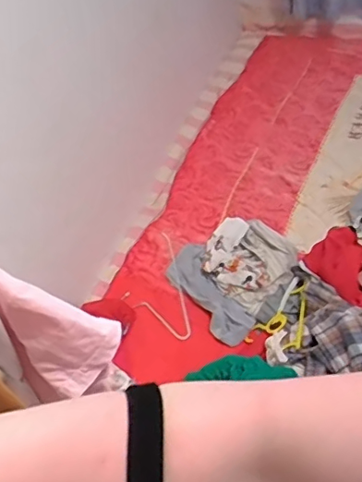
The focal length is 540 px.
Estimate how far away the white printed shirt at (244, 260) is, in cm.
142.1
